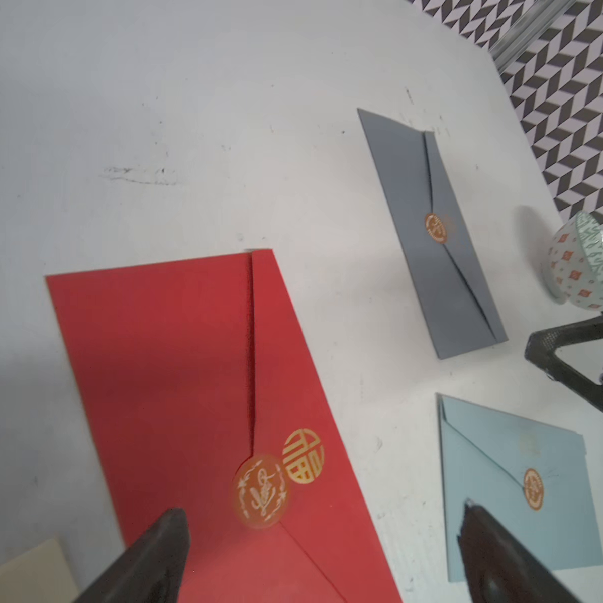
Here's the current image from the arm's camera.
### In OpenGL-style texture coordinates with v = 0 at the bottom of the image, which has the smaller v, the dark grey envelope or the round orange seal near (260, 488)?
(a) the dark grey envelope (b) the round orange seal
b

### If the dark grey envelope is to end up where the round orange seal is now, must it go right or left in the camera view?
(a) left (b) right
a

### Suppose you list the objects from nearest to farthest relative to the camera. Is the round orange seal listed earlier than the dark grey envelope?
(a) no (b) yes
b

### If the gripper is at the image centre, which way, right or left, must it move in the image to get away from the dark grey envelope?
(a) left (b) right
a

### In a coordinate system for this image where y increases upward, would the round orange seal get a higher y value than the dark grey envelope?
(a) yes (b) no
b

